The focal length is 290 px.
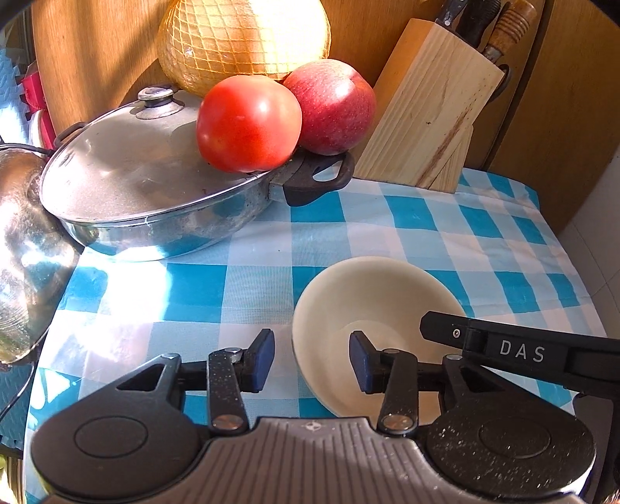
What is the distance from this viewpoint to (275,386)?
0.183 meters

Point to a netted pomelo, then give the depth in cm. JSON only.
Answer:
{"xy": [243, 39], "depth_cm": 15.4}

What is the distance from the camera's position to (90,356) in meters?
0.168

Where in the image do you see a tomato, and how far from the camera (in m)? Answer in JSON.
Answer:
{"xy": [248, 124], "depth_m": 0.143}

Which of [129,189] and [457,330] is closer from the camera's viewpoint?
[457,330]

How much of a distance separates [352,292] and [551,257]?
36.1 cm

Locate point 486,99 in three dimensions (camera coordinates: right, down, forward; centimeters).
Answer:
(20.7, -20.2, 25.3)

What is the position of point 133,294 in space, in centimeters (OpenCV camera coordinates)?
(-15.0, 2.1, 20.9)

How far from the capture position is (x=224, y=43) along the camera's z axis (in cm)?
15.4

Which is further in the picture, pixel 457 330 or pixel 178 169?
pixel 178 169

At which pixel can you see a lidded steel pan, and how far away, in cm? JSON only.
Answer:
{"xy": [135, 186], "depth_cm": 16.2}

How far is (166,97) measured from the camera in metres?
0.198

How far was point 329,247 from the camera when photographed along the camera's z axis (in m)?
0.268

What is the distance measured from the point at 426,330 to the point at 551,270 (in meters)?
0.318

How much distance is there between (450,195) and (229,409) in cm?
39.2

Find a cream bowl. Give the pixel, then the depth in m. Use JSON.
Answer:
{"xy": [371, 298], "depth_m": 0.187}

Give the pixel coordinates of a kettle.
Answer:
(23,252)

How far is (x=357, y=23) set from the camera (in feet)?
0.813

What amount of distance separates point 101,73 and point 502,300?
0.594 metres

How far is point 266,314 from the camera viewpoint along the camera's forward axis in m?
0.218

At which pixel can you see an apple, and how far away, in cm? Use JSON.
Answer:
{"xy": [333, 108], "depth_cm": 18.4}

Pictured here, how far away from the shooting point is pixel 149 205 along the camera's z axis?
6.22 inches

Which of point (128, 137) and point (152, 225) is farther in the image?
point (128, 137)
